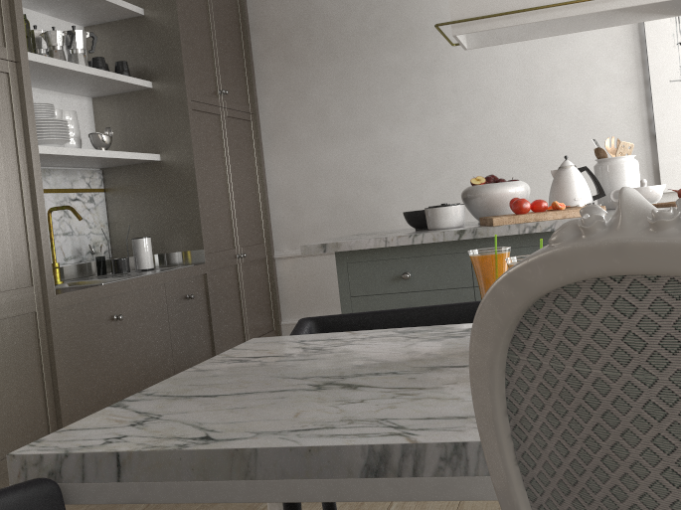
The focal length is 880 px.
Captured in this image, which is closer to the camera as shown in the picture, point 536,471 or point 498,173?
point 536,471

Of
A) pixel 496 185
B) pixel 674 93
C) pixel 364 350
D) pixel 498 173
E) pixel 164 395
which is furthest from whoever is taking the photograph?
pixel 498 173

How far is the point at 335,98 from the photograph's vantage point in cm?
528

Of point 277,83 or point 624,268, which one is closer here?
point 624,268

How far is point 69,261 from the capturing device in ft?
13.7

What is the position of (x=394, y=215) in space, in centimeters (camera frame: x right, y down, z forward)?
(32, -24, 524)

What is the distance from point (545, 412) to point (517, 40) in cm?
346

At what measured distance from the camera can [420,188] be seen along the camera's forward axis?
5187 millimetres

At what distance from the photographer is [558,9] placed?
3394mm

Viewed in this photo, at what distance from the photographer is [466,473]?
3.08ft

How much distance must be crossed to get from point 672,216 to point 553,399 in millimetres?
168

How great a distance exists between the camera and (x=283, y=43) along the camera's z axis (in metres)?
5.33

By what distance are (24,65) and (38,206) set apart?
1.66ft

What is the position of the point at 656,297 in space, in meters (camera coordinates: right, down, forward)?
(0.17, 0.02, 0.47)

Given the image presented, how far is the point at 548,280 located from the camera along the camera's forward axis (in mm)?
509

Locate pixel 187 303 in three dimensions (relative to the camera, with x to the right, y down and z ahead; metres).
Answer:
(-0.74, 0.23, 4.22)

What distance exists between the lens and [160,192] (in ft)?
14.7

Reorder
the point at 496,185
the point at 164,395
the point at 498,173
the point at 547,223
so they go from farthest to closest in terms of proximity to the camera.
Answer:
the point at 498,173, the point at 496,185, the point at 547,223, the point at 164,395

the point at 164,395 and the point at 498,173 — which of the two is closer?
the point at 164,395

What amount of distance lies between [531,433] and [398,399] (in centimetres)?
57

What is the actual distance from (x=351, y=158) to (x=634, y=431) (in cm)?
481

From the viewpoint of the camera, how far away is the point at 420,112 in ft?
16.9

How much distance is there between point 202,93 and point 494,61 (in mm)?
1672
